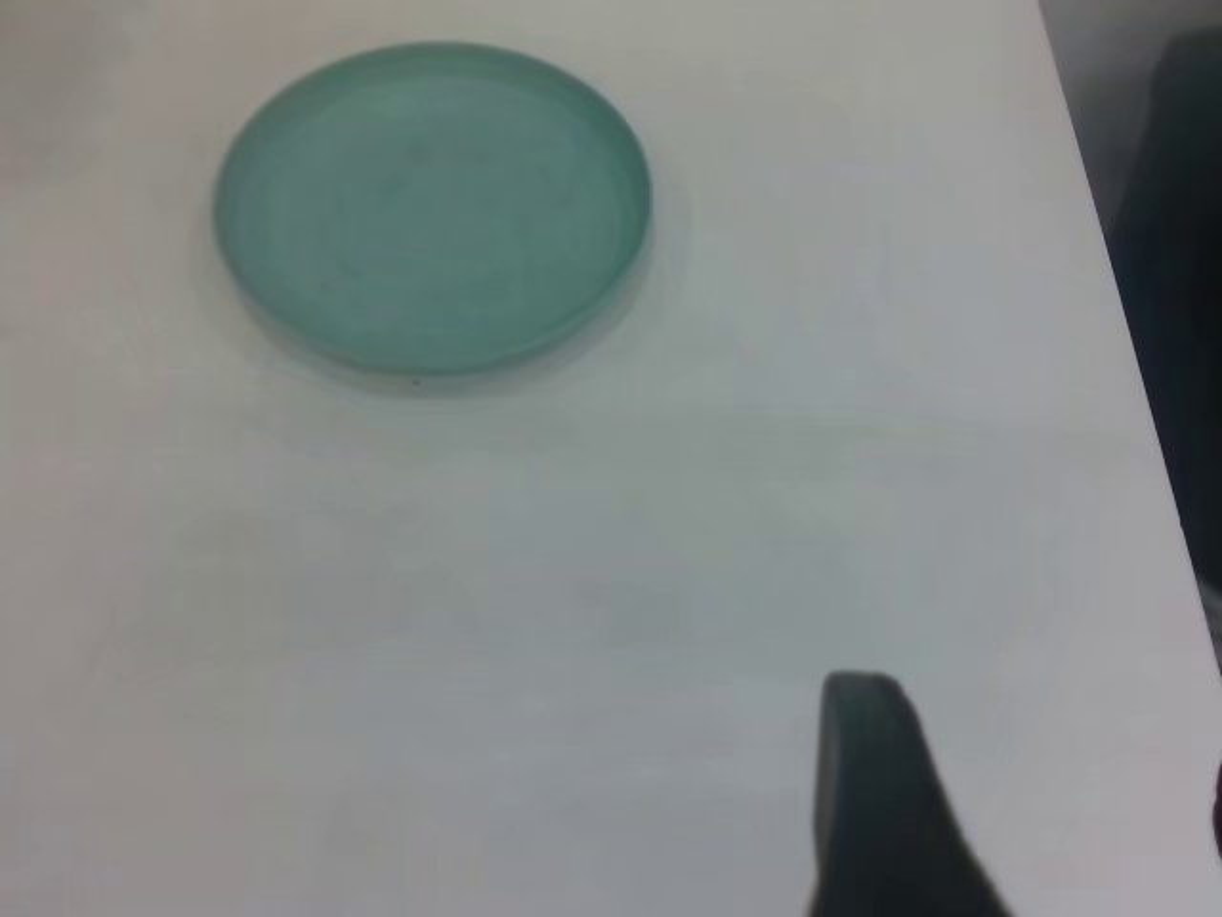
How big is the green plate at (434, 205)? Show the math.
True size ≈ 20.2 cm
Opposite edges: (216, 209), (650, 209)
Apparent size = 650 - 216 = 434 px
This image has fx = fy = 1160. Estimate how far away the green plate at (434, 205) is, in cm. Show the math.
Distance = focal length × true size / apparent size = 1160 × 20.2 / 434 = 54.0 cm
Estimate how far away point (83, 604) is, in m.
0.457
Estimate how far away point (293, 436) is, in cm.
49.7
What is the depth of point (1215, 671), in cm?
45.6
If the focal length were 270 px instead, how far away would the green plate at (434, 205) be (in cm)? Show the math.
Distance = focal length × true size / apparent size = 270 × 20.2 / 434 = 12.6 cm
